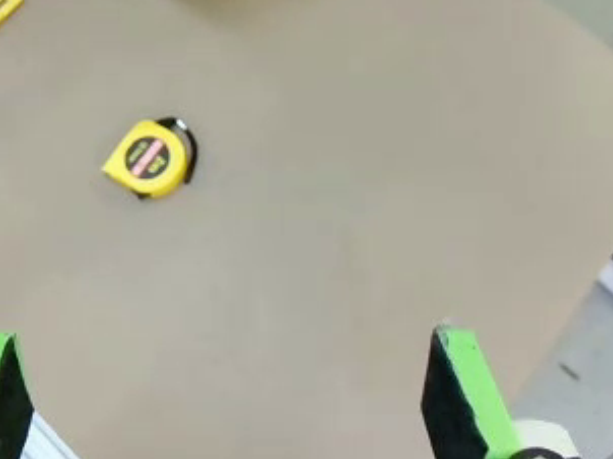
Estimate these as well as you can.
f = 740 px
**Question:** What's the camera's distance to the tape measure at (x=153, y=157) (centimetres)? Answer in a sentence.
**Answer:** Along the camera's viewing axis, the tape measure at (x=153, y=157) is 61.2 centimetres out.

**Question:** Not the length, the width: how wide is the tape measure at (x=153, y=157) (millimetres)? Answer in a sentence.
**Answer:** Measured across, the tape measure at (x=153, y=157) comes to 66 millimetres.

